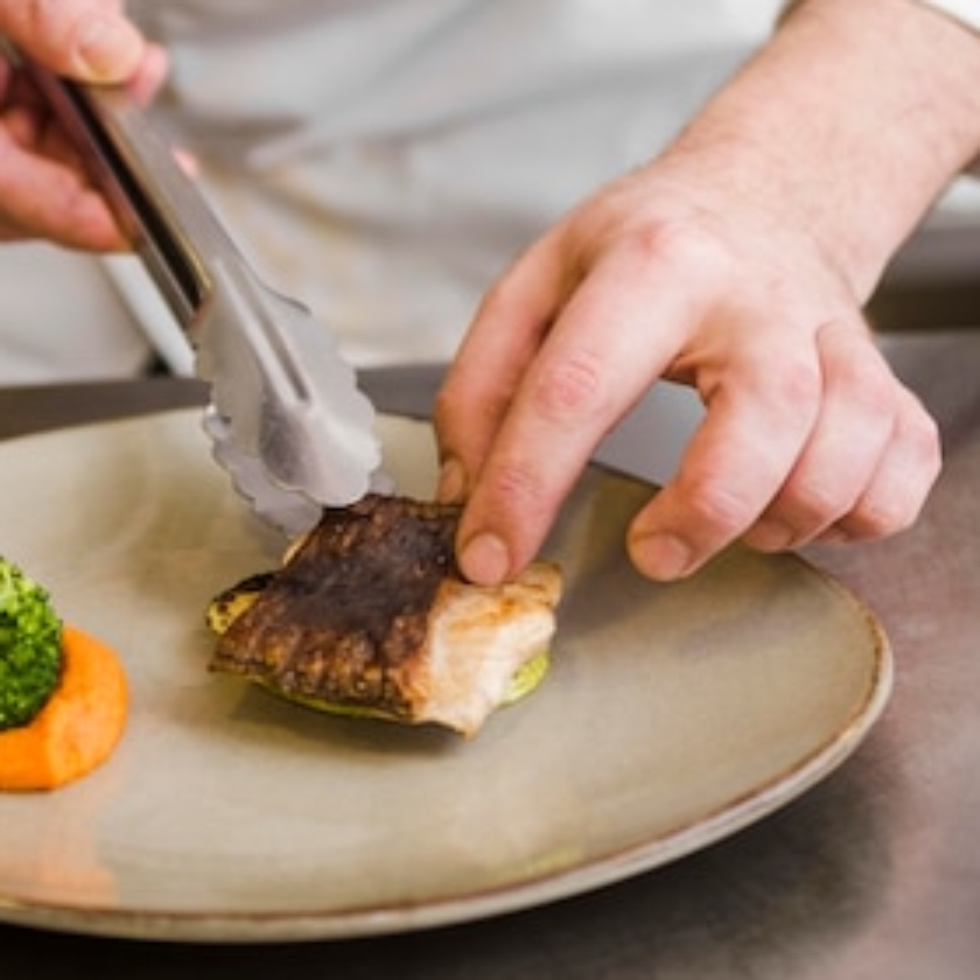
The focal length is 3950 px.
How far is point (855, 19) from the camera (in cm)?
103.3
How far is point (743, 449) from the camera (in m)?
0.868
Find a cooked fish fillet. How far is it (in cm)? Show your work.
Position in the image: (386, 621)
Edges: (208, 610), (551, 631)
Apparent span = √((551 - 208)² + (631 - 610)²) = 344 px
Real span ≈ 7.5 cm
Depth = focal length × real span / apparent span = 3950 × 7.5 / 344 = 86.1 cm
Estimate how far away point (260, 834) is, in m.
0.824
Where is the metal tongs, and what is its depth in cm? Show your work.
Position in the image: (229, 320)
Edges: (40, 68), (344, 505)
Apparent span = √((344 - 40)² + (505 - 68)²) = 532 px
Real span ≈ 12.6 cm
Depth = focal length × real span / apparent span = 3950 × 12.6 / 532 = 93.6 cm
